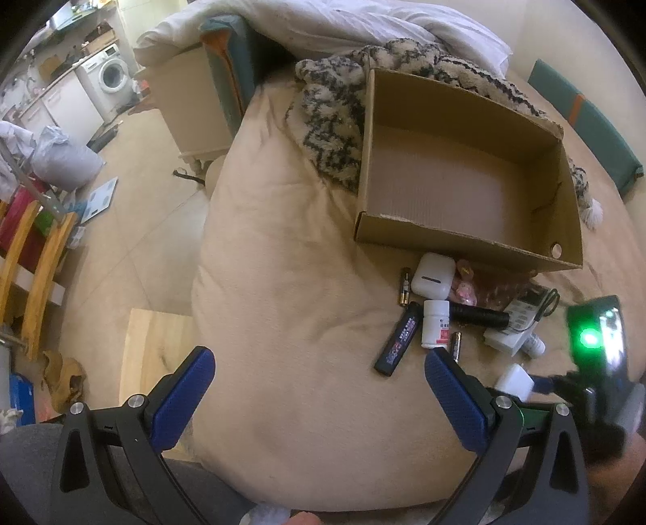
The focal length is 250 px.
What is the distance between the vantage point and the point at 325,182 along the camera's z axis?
0.301 metres

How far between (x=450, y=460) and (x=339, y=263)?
10.52 inches

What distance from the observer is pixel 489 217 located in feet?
0.930

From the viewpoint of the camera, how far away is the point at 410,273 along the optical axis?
26.8 centimetres

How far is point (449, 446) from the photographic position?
0.640 feet

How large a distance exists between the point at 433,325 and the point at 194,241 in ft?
3.020

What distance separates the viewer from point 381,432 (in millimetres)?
210

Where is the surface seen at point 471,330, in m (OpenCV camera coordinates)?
(0.175, 0.068, 0.246)

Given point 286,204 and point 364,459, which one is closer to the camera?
point 364,459

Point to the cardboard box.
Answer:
(464, 238)

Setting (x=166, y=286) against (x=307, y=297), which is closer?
(x=307, y=297)

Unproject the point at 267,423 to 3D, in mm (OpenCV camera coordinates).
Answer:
(-55, 155, 216)

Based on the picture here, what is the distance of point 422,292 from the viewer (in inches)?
9.96

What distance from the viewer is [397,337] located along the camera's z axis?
0.233m

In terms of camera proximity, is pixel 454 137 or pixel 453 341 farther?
pixel 454 137

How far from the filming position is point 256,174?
0.307 m

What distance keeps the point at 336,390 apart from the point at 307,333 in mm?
66

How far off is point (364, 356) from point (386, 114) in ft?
1.033
